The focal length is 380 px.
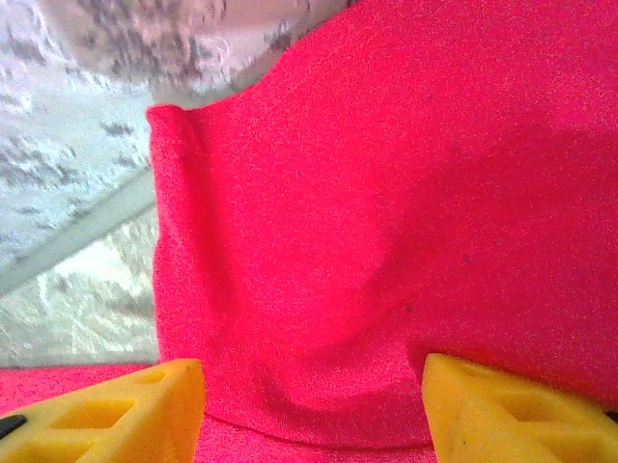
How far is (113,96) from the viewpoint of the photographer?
0.15 meters

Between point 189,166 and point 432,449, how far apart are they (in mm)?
117

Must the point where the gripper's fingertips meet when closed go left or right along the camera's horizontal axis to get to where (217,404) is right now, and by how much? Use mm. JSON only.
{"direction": "left", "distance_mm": 31}

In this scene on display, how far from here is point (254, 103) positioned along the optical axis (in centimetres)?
13.5

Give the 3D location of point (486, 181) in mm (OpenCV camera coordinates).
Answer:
(45, -13, 95)

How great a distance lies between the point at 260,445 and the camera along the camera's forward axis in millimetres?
117

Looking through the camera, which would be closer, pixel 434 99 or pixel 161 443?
pixel 161 443

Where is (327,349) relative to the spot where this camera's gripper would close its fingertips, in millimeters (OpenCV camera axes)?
(4, -1, 18)

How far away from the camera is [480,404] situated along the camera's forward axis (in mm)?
66

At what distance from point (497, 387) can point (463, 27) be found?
9.0cm

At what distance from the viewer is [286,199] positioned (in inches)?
4.94

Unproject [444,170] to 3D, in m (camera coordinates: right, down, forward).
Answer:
(0.036, -0.016, 0.100)

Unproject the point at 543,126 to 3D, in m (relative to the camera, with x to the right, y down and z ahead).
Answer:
(0.056, -0.025, 0.089)

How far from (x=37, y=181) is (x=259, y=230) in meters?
0.15

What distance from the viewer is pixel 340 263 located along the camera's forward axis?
0.11 metres

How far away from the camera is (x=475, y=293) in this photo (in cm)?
9.2

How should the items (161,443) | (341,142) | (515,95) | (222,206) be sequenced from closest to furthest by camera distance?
(161,443) < (515,95) < (341,142) < (222,206)

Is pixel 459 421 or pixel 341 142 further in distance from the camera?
pixel 341 142

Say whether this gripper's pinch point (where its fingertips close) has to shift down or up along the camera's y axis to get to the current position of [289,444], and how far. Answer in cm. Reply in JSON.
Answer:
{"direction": "down", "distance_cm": 2.9}

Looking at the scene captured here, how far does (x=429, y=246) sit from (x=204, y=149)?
9.0 centimetres

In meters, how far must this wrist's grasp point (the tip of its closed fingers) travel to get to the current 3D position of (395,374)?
0.02

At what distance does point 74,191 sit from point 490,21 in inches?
8.99

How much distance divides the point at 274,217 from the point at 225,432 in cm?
7.3

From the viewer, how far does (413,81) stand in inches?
4.17

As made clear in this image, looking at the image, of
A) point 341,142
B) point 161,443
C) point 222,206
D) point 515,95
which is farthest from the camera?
point 222,206

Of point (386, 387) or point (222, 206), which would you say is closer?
point (386, 387)

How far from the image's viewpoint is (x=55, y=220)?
25.7cm
